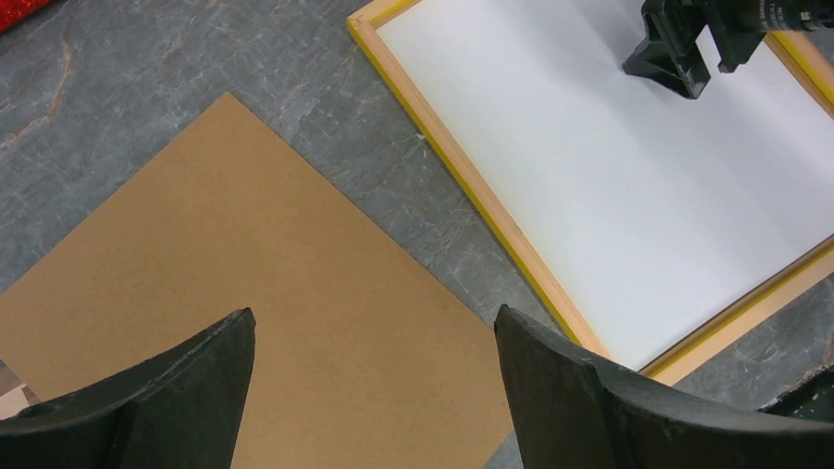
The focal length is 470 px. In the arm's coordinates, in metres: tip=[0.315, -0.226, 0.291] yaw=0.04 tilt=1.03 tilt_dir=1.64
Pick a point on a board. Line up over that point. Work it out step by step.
Board: pixel (650, 194)
Spot straight below the gripper: (392, 328)
Gap right in the image ≈ 0.238 m
Gap up in the image ≈ 0.121 m
Image right, in the arm's axes = (cos(yaw), sin(yaw)) = (cos(0.04), sin(0.04)) = (0.999, 0.040)
Image up, in the arm's axes = (-sin(yaw), cos(yaw)) = (-0.040, 0.999)
Move = gap right × image right + gap up × image up = 0.238 × (0.999, 0.040) + 0.121 × (-0.040, 0.999) = (0.233, 0.130) m
Goal = tip + move = (0.315, -0.226) + (0.233, 0.130) = (0.548, -0.096) m
Distance to move = √(0.233² + 0.130²) = 0.267 m
Lined up before the move (within 0.02 m)? 0.267 ≥ 0.02, so no
